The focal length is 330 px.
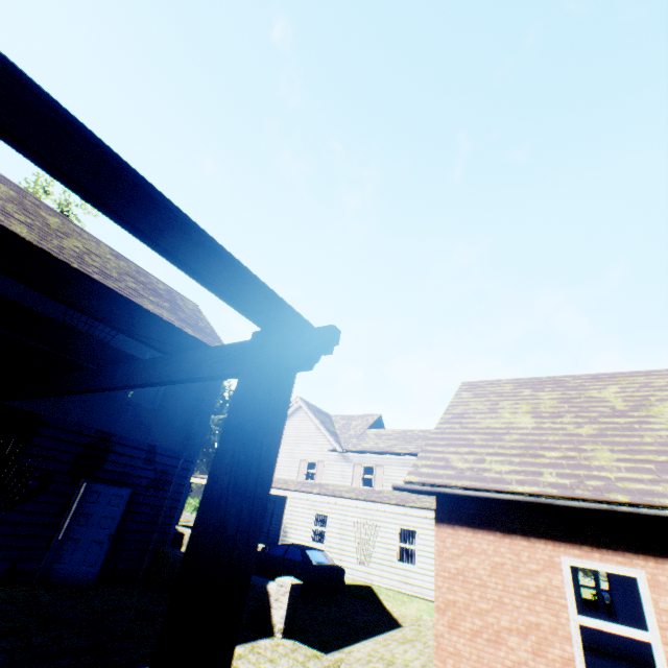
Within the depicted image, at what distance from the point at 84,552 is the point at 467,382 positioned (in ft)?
41.7

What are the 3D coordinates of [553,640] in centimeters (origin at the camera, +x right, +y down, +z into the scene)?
(336, 468, 510)

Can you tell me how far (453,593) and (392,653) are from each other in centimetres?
423

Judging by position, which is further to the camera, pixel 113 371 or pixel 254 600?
pixel 254 600

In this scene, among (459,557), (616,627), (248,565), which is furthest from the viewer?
(459,557)

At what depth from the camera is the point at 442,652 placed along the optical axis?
5.70 meters

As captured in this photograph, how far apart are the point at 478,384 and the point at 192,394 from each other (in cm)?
1034

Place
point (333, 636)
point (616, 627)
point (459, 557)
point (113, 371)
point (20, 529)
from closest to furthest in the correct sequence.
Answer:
point (113, 371), point (616, 627), point (459, 557), point (20, 529), point (333, 636)

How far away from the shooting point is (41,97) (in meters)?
0.81

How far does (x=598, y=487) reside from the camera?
565 centimetres

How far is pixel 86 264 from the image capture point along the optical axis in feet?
34.5

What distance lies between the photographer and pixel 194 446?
11.6 m

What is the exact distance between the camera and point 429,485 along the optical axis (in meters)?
6.89

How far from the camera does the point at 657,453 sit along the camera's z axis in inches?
245

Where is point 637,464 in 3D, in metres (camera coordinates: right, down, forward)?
(5.46, 2.36, 6.02)

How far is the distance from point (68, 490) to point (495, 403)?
1196 cm

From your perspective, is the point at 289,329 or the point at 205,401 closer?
the point at 289,329

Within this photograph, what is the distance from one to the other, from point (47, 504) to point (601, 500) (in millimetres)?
11686

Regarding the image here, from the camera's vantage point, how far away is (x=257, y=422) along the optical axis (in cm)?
119

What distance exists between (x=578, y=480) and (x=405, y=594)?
1257cm

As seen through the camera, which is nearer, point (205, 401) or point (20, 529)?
point (20, 529)

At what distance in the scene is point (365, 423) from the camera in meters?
29.5

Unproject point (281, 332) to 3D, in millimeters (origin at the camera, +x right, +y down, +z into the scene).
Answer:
(-215, -6, 1362)
